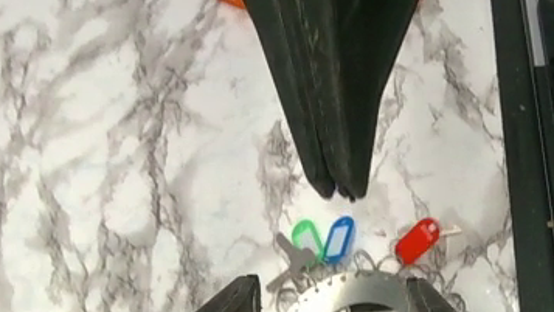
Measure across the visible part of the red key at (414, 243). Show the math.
Actual span ≈ 4.3 cm
Edges: (399, 259), (436, 222)
Span in the image = √((436 - 399)² + (259 - 222)²) = 52 px
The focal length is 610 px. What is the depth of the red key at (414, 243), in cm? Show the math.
Depth = focal length × actual span / span in the image = 610 × 4.3 / 52 = 50.4 cm
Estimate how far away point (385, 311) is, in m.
0.48
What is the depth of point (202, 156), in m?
0.56
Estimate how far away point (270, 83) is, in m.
0.60
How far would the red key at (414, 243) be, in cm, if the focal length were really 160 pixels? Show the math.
Depth = focal length × actual span / span in the image = 160 × 4.3 / 52 = 13.2 cm
